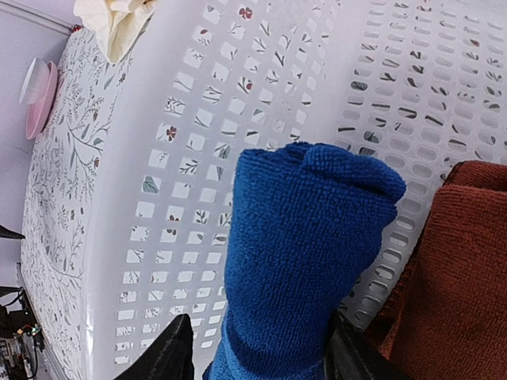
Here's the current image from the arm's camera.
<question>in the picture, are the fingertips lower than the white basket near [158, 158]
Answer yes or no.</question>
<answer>Yes</answer>
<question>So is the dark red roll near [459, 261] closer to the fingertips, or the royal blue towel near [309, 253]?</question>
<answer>royal blue towel</answer>
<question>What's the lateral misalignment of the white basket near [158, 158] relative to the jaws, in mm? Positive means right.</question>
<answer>-38</answer>
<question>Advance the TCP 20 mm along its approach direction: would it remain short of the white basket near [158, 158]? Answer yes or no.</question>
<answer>Yes</answer>
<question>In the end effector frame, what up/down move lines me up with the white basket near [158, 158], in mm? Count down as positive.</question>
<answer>-56</answer>
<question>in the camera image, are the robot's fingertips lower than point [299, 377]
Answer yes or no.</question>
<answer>No</answer>
